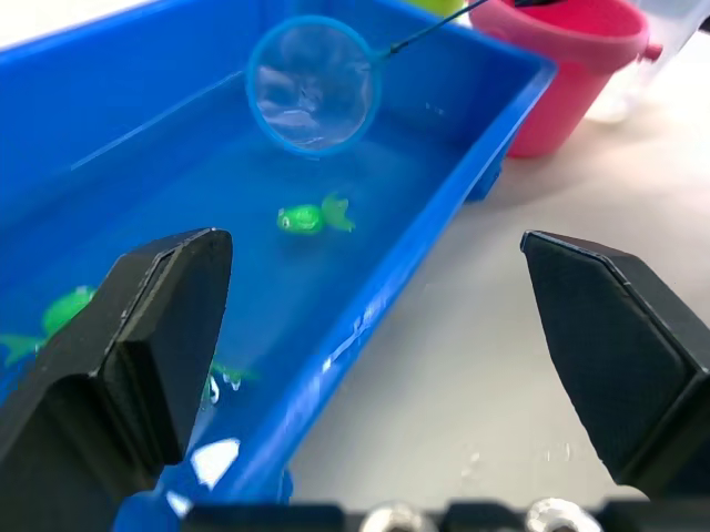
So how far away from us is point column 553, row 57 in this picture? 10.1 inches.
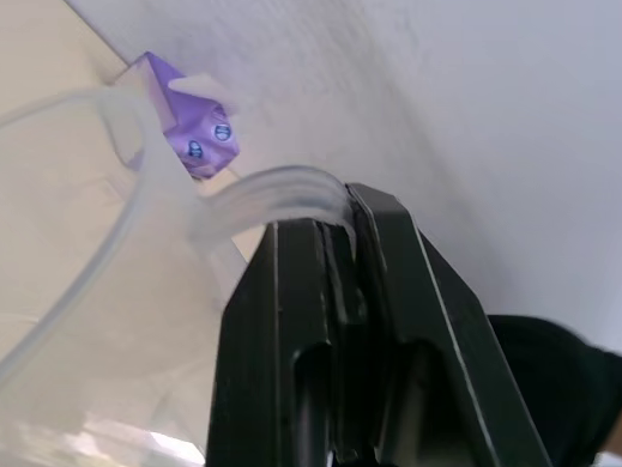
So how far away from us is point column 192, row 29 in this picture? 22.3 inches.
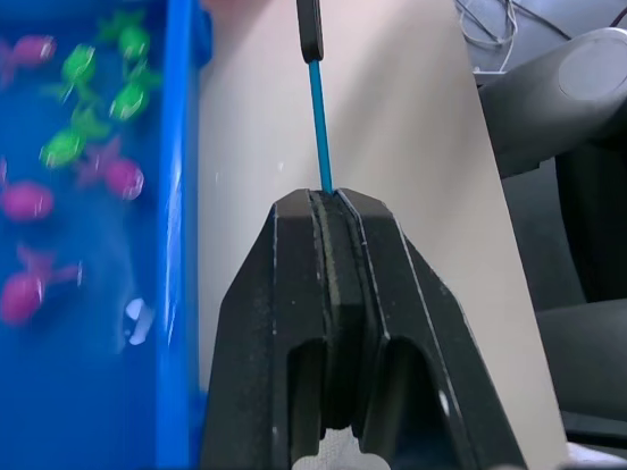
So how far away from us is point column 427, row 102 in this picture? 11.6 inches.
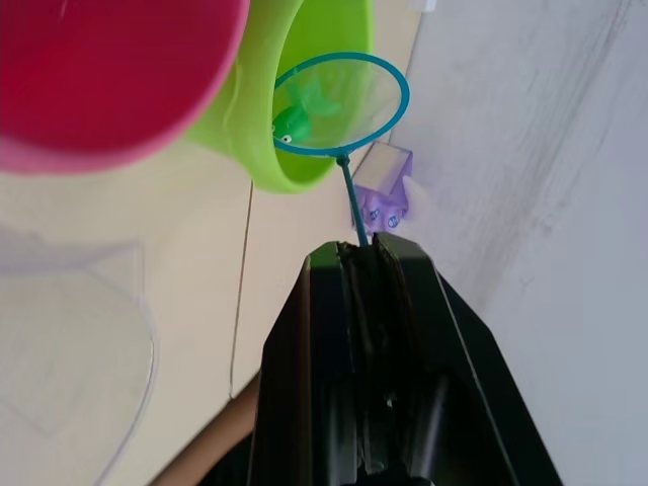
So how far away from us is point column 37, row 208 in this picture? 7.6 inches.
